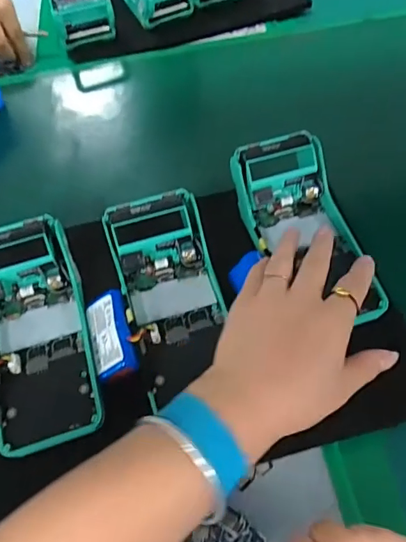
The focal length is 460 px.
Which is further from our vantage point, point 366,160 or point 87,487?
point 366,160

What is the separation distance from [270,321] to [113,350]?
0.403ft

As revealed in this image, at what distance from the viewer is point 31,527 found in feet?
0.67

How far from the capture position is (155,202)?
37.0 centimetres

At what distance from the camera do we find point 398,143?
863 millimetres

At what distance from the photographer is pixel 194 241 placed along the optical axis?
1.241ft

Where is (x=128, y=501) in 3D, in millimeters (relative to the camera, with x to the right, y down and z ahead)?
(-36, 110, 222)

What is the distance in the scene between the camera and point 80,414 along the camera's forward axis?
1.082 ft

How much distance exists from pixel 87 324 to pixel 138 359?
0.177 feet

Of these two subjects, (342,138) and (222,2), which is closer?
(222,2)

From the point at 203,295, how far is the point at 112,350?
8.7 centimetres

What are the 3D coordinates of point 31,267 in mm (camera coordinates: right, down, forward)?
(-137, -3, 368)

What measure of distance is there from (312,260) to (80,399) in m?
0.20

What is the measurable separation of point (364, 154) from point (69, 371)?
0.74 meters

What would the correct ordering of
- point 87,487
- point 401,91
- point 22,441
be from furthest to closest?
point 401,91 → point 22,441 → point 87,487

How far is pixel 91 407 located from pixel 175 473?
11.7 centimetres

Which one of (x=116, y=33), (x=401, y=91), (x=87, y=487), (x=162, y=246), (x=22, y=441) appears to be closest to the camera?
(x=87, y=487)

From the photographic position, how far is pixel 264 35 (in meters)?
0.66

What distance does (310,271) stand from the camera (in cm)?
32.9

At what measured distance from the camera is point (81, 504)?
0.704ft

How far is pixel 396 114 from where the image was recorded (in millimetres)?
849

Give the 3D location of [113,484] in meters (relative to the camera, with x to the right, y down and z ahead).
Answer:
(-0.043, 0.102, 0.223)

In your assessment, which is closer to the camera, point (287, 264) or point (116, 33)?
point (287, 264)
